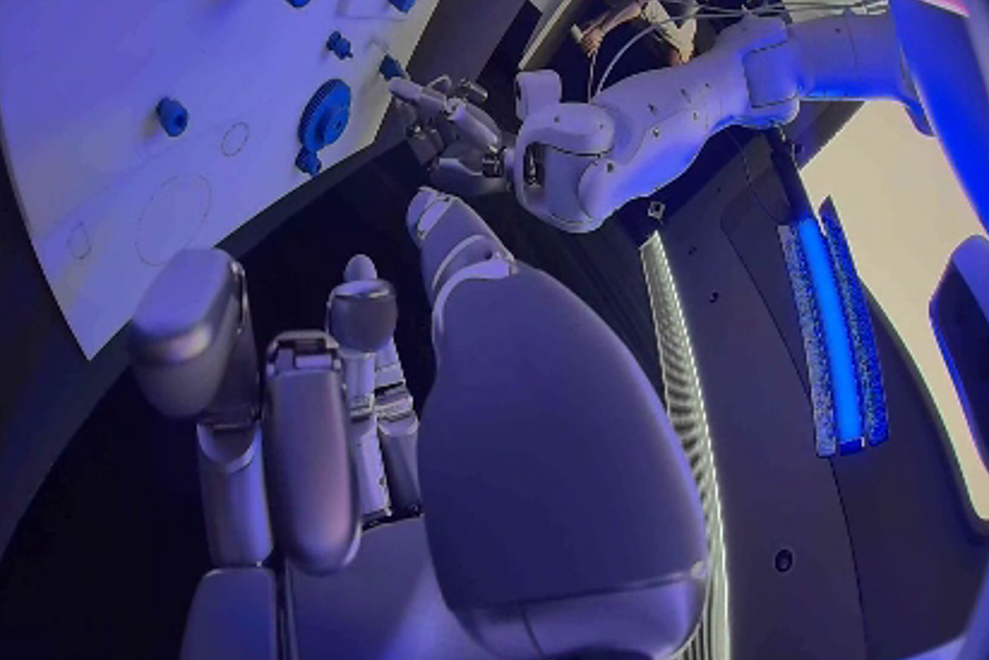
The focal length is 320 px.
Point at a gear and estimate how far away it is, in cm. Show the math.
Location: (325, 116)
Edges: (300, 168), (343, 82)
Size in the image = sqrt((343 - 300)^2 + (168 - 82)^2) = 96 px
Real size ≈ 7.5 cm
Distance from the camera = focal length * real size / size in the image = 320 * 7.5 / 96 = 25.0 cm
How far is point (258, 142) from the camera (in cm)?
20.8
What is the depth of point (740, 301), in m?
1.686
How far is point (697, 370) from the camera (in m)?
1.805
